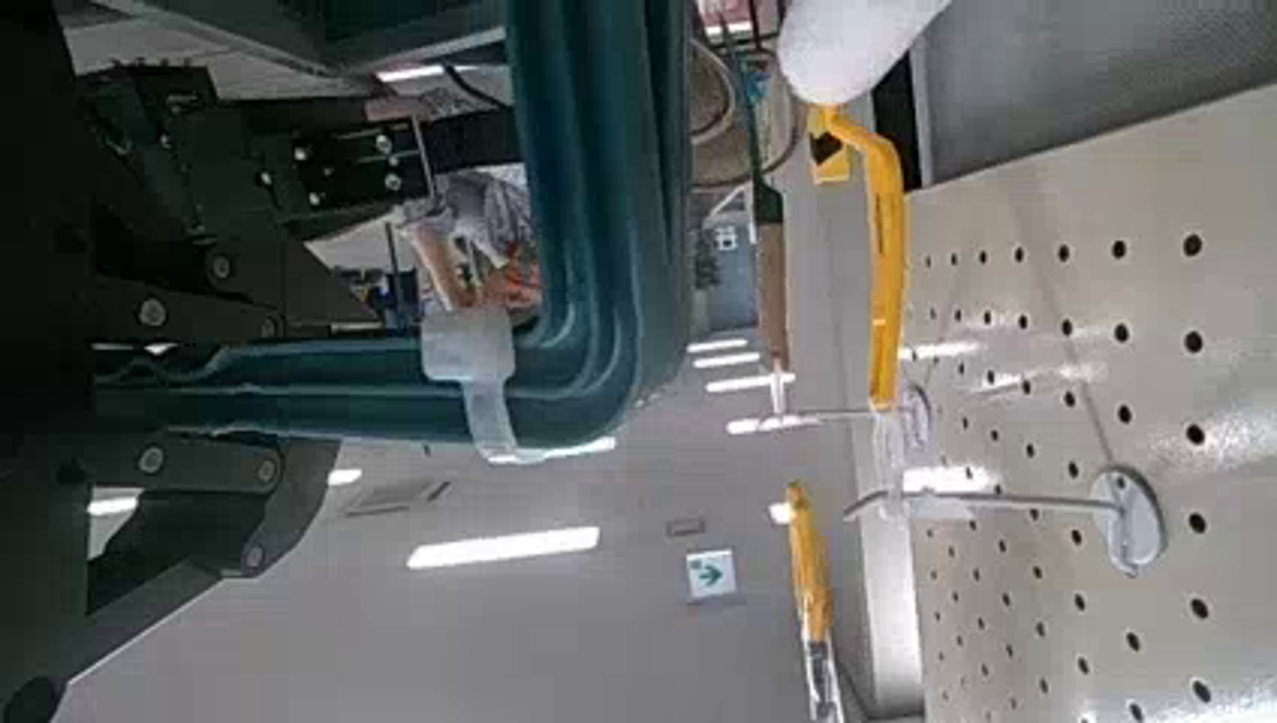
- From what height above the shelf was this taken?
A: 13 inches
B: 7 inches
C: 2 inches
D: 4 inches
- B: 7 inches
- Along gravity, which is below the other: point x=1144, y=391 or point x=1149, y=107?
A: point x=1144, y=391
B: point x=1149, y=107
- B: point x=1149, y=107
